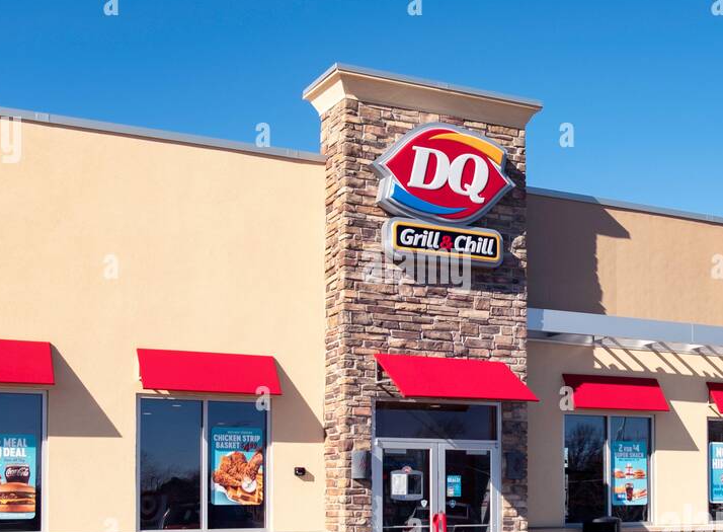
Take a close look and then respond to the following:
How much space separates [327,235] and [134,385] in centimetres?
363

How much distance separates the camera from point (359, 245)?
1723cm

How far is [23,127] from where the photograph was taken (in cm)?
1596

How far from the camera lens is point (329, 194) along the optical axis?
17.8 meters

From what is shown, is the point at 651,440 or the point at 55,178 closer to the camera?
the point at 55,178

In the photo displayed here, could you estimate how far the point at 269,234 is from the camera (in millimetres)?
17375

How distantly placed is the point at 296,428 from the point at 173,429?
5.81ft

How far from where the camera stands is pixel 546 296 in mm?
19350

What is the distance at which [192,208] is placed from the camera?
1684 centimetres

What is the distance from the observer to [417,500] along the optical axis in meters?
17.1

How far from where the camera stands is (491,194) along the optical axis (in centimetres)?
1811

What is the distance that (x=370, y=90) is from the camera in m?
17.6

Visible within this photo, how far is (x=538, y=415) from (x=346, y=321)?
389 cm

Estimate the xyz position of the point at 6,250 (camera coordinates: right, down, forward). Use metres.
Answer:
(-4.52, -0.19, 15.63)

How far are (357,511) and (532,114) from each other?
676 centimetres

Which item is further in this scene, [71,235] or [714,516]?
[714,516]

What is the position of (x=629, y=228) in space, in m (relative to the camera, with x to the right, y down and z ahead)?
(4.57, -0.64, 20.47)

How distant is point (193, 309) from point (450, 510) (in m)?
4.67

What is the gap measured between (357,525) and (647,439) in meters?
5.95

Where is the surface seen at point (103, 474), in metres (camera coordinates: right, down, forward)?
(-3.34, 2.71, 15.75)
